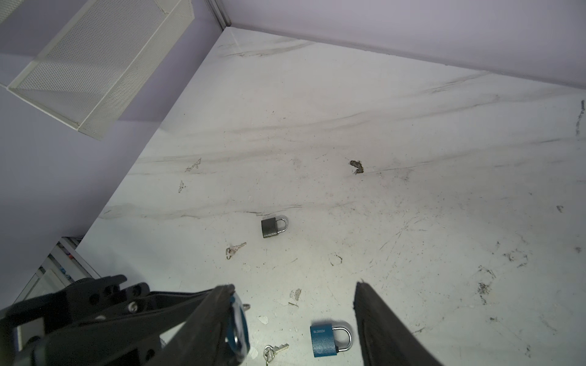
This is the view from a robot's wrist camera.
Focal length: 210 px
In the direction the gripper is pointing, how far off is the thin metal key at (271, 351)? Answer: approximately 11.8 cm
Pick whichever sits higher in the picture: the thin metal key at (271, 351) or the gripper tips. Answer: the gripper tips
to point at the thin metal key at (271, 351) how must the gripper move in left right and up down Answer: left 2.6 cm / down 30.0 cm
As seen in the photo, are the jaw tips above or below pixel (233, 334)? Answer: above
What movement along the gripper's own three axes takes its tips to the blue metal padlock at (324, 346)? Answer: right 5.5 cm / down 26.4 cm / forward 10.7 cm
